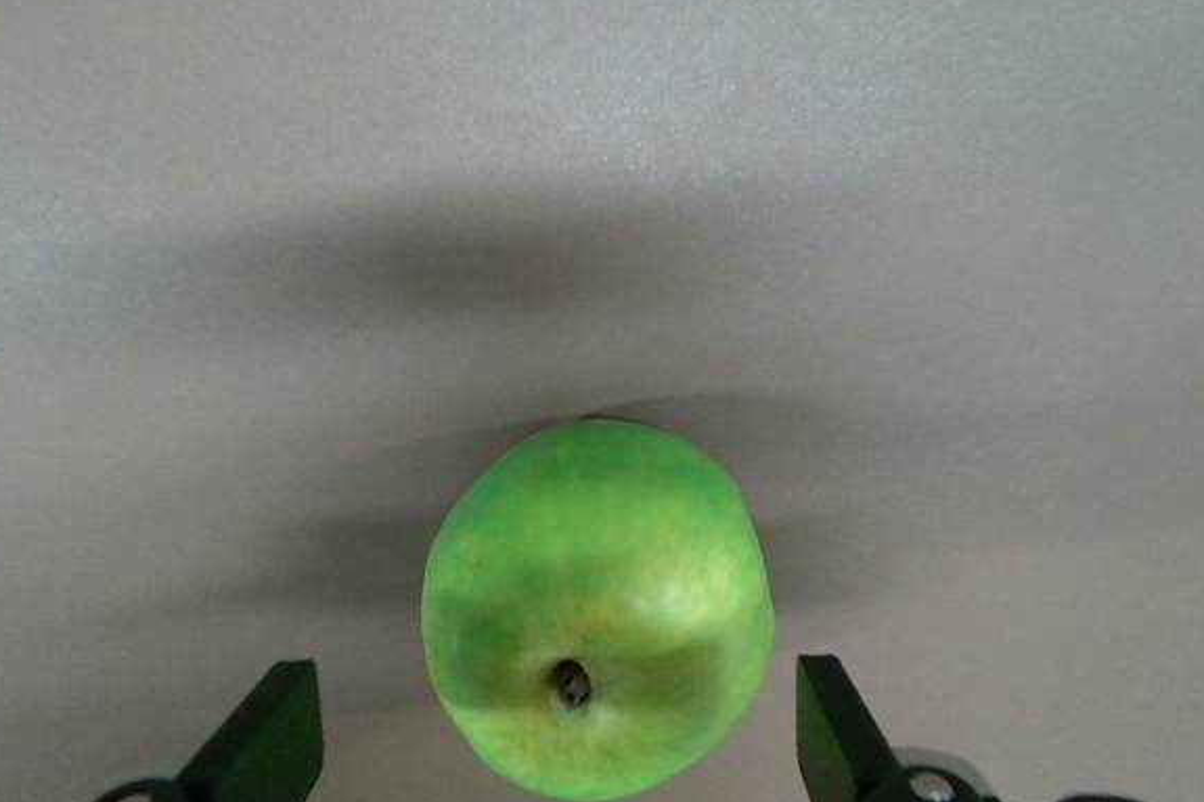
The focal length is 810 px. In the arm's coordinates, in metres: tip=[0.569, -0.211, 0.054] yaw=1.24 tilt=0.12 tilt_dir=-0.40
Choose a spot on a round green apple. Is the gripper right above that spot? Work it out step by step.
Round green apple: pixel (599, 614)
Going straight down, the gripper lands at: (558, 673)
Error right in the picture ≈ 0.008 m
Error up in the picture ≈ 0.016 m
Picture right, in the arm's axes = (cos(yaw), sin(yaw)) = (cos(1.24), sin(1.24)) = (0.325, 0.946)
Picture up, in the arm's axes = (-sin(yaw), cos(yaw)) = (-0.946, 0.325)
Move = error right * picture right + error up * picture up = 0.008 * (0.325, 0.946) + 0.016 * (-0.946, 0.325) = (-0.013, 0.013) m
Goal = tip + move = (0.569, -0.211) + (-0.013, 0.013) = (0.556, -0.198) m
Distance to move = sqrt((-0.013)^2 + 0.013^2) = 0.018 m
Lined up (within 0.02 m)? 0.018 < 0.02, so yes
